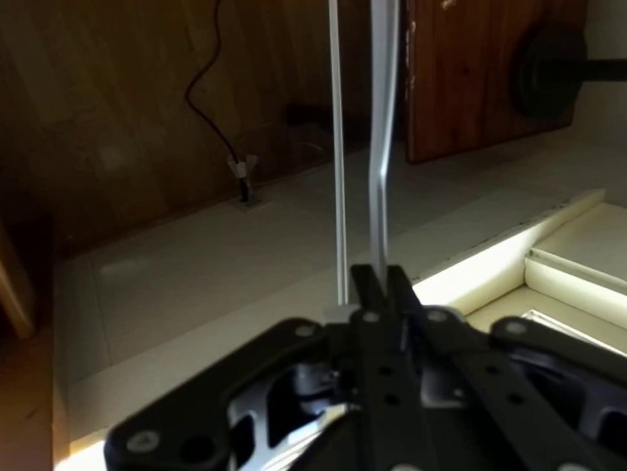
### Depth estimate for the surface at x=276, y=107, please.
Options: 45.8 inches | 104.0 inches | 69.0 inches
45.8 inches

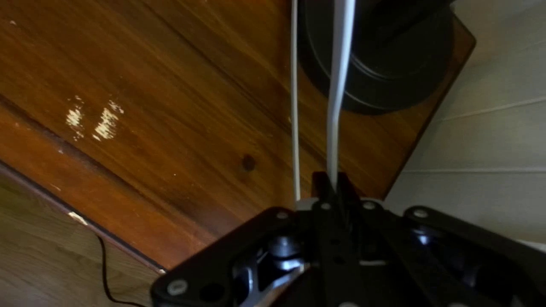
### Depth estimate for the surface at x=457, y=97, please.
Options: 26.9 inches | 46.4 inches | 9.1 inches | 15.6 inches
15.6 inches

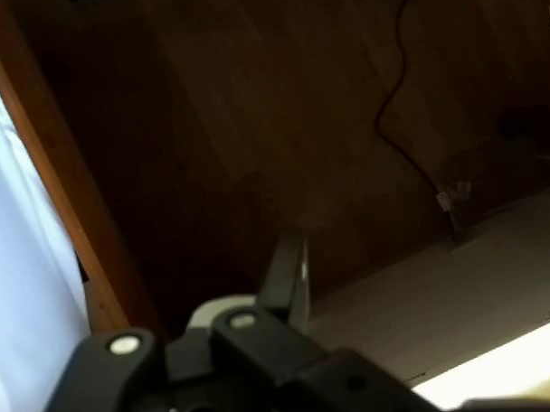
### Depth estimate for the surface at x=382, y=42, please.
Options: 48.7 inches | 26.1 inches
48.7 inches

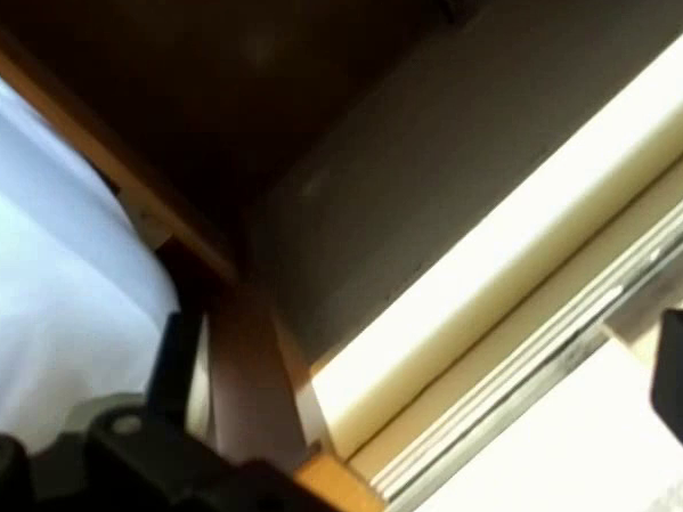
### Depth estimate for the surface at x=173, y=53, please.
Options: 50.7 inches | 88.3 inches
50.7 inches

